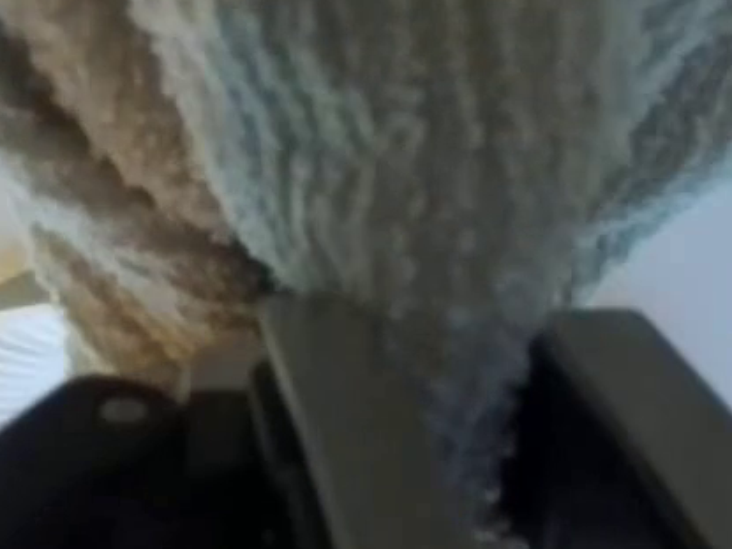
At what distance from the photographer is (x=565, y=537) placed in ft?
0.406

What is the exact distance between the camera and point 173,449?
113 millimetres

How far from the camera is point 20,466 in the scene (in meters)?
0.105

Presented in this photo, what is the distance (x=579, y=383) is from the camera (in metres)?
0.119

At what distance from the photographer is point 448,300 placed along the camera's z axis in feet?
0.414

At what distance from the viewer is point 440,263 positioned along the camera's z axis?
12.5 cm

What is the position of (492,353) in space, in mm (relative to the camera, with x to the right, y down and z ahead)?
(12, 7, 129)

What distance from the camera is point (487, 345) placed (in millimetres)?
128

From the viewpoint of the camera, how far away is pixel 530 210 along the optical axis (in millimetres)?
123

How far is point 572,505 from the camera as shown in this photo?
0.399 feet
